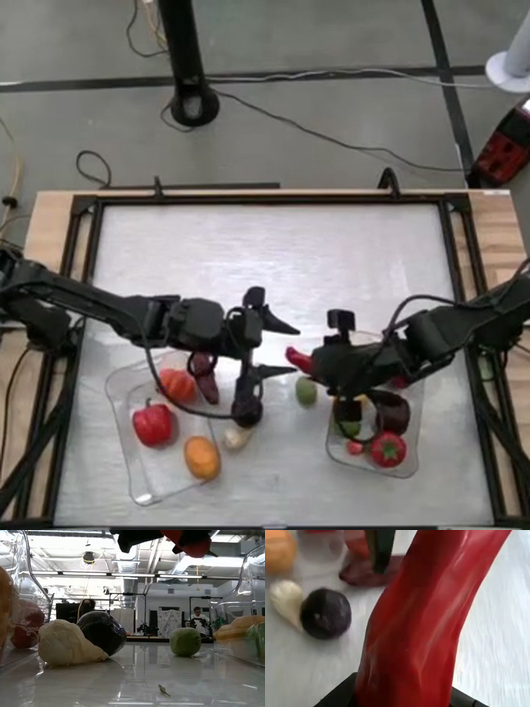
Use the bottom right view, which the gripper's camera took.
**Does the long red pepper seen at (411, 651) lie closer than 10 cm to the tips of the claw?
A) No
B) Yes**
B

